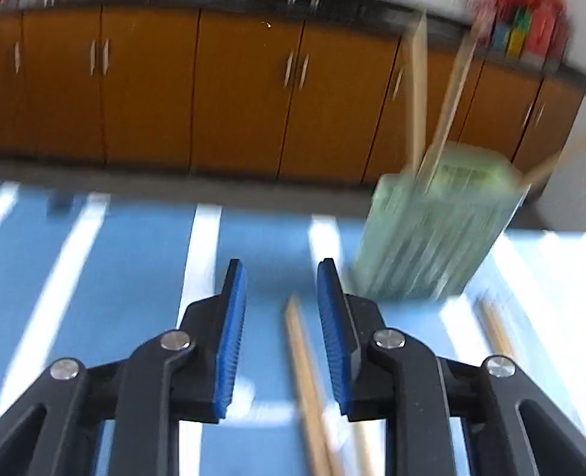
Input: Who's closer to the camera, the spot at pixel column 358, row 105 or the spot at pixel column 561, row 179?
Output: the spot at pixel column 358, row 105
Input: I need the actual distance from the spot at pixel column 126, row 176 to the spot at pixel column 385, row 46, not the on-screen one. [feet] A rough figure will do.
Output: 4 feet
Input: Along the viewing direction, how far away is the blue striped cloth at column 140, row 270, in feet? A rough figure will do.
Output: 1 foot
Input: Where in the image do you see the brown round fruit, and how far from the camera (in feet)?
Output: not in frame
